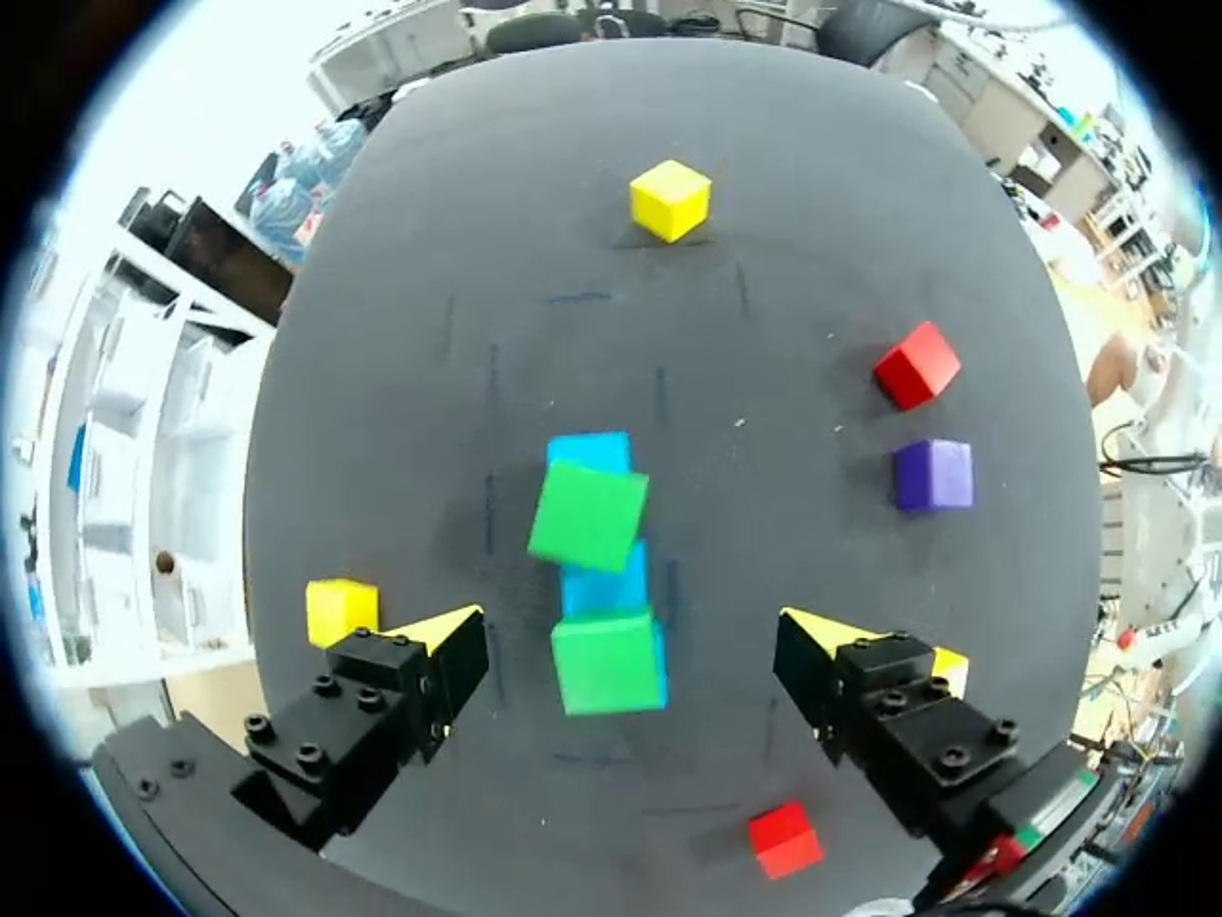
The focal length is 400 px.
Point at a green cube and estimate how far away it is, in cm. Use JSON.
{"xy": [587, 516], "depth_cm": 12.0}
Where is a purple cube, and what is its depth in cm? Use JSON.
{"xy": [930, 467], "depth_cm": 14.3}
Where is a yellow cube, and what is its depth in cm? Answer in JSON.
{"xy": [673, 191], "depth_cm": 17.0}
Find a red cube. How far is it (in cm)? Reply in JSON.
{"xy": [919, 367], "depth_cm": 14.9}
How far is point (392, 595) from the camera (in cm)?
17.7
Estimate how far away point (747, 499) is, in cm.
17.5
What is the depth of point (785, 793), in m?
0.147
